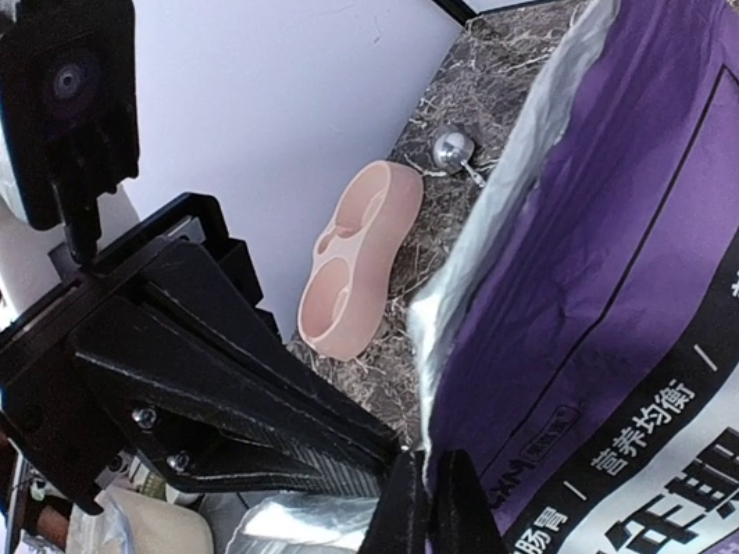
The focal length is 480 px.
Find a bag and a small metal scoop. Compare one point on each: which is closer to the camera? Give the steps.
Bag: at (648, 332), depth ≈ 9.5 cm
Small metal scoop: at (453, 146), depth ≈ 61.7 cm
Compare the depths: 9.5 < 61.7
Answer: bag
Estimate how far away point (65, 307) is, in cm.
9.9
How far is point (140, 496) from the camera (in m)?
0.656
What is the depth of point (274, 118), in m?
0.739
